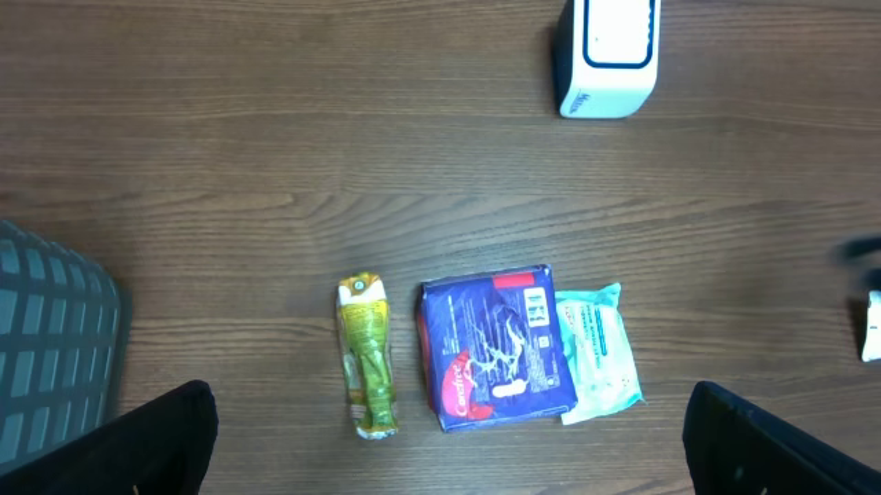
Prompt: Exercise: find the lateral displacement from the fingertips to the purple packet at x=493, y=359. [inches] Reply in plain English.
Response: I need to move sideways to line up with the purple packet at x=493, y=359, and the move is 1.7 in to the right.

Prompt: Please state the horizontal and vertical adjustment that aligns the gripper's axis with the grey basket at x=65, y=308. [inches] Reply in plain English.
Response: The in-plane displacement from the gripper axis to the grey basket at x=65, y=308 amounts to 10.5 in to the left and 4.1 in down.

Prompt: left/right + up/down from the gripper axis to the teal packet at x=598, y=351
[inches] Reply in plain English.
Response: The in-plane displacement from the gripper axis to the teal packet at x=598, y=351 amounts to 5.7 in to the right and 7.7 in down.

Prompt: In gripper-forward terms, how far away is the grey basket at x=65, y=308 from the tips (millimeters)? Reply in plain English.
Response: Only counting the approach direction, the grey basket at x=65, y=308 is forward of the fingertip plane by 190 mm.

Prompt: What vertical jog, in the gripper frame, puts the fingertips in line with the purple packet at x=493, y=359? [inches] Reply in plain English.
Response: The up/down offset of the purple packet at x=493, y=359 from the tool axis, in gripper coordinates, is 7.0 in down.

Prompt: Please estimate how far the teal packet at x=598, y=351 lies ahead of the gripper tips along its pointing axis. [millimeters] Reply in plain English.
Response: The remaining forward travel before the fingers are even with the teal packet at x=598, y=351 is 260 mm.

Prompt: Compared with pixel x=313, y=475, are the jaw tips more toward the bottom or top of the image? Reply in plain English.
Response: The jaw tips are closer to the top edge than pixel x=313, y=475.

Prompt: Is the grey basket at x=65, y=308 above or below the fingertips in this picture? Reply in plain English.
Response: The grey basket at x=65, y=308 appears above the fingertips in the picture.

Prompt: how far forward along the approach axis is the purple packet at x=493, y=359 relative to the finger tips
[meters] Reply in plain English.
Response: Only counting the approach direction, the purple packet at x=493, y=359 is forward of the fingertip plane by 0.227 m.

